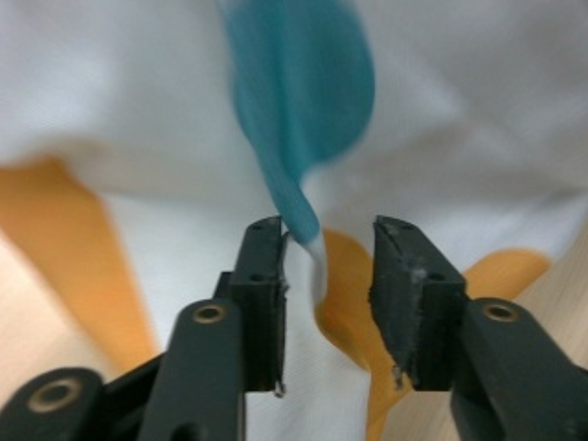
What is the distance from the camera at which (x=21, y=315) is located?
251 mm

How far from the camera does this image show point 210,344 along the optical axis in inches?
2.41

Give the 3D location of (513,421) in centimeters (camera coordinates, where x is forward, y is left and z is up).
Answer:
(4.5, -2.5, -2.3)

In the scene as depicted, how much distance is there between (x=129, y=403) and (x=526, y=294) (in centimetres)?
18.4

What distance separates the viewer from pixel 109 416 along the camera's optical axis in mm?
59

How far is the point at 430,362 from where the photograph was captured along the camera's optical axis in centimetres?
6.9

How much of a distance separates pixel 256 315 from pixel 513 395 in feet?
0.139

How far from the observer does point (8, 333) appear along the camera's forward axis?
24.4 cm

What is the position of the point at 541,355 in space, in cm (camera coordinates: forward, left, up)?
(5.5, -3.4, -1.9)

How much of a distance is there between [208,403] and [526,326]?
0.049 metres

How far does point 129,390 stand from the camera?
0.062 m

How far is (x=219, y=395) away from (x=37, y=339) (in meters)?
0.239

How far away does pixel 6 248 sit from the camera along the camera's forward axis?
295mm

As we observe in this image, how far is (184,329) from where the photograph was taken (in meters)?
0.064

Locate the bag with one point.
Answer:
(480, 111)
